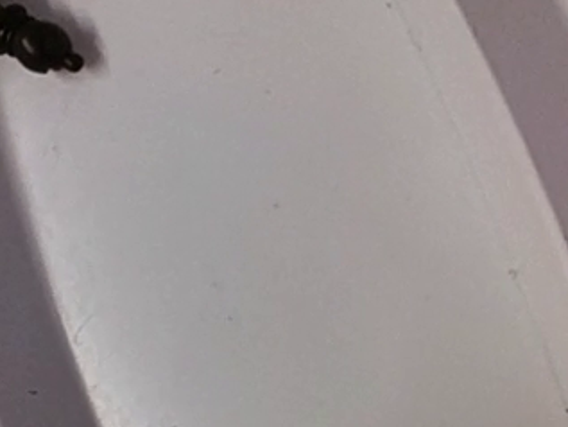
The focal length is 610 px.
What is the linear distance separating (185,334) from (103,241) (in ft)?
0.072

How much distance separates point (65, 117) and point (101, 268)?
29mm

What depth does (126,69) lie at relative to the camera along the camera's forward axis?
0.105 meters

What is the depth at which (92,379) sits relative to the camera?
0.333 ft

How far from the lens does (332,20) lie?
97mm

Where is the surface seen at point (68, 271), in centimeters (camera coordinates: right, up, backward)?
(-3.8, -1.0, -10.4)

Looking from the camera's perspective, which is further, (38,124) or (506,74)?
(38,124)

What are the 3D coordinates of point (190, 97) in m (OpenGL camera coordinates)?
(-0.016, 0.020, -0.102)

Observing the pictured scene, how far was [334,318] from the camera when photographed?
0.305 feet

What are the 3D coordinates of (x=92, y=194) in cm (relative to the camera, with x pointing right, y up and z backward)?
(-3.4, 0.4, -10.4)

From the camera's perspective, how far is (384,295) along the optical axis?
91 mm

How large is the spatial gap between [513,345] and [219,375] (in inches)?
1.84

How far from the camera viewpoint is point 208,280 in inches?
3.86

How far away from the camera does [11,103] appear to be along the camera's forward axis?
0.362 feet

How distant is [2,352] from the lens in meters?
0.105

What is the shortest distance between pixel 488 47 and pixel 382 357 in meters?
0.051

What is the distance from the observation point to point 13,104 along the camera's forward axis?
4.34 inches

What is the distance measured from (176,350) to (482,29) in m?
0.071
